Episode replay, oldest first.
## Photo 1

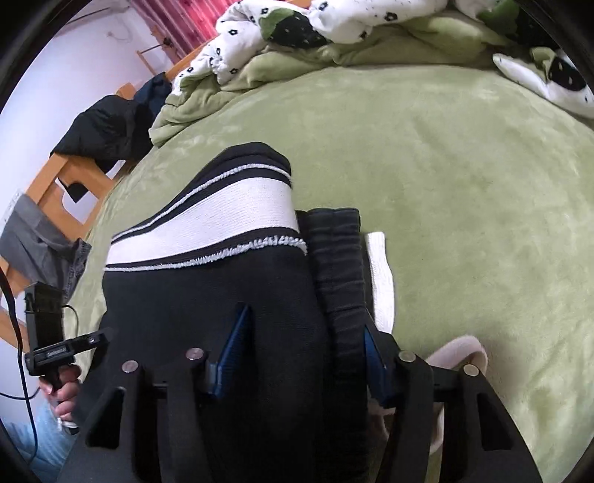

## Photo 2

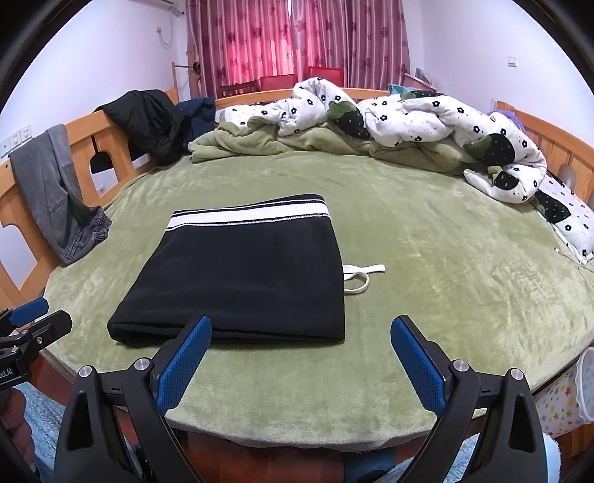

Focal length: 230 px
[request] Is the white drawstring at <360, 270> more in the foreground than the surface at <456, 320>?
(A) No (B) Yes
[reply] A
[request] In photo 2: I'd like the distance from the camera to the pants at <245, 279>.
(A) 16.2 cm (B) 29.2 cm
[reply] B
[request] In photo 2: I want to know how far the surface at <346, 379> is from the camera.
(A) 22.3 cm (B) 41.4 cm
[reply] A
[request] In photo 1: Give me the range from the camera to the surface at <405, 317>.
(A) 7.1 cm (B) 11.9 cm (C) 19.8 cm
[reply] B
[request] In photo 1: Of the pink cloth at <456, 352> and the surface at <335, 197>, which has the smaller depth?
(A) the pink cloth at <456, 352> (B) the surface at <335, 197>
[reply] A
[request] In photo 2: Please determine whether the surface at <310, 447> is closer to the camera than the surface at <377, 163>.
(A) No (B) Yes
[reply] B
